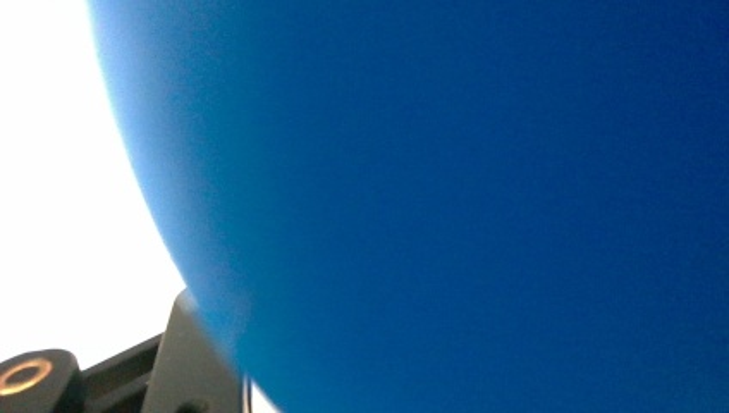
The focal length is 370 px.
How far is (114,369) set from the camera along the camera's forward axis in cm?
6.9

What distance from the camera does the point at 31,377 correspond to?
0.194 feet

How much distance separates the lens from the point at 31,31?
29.1 cm

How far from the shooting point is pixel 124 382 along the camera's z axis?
0.069 meters
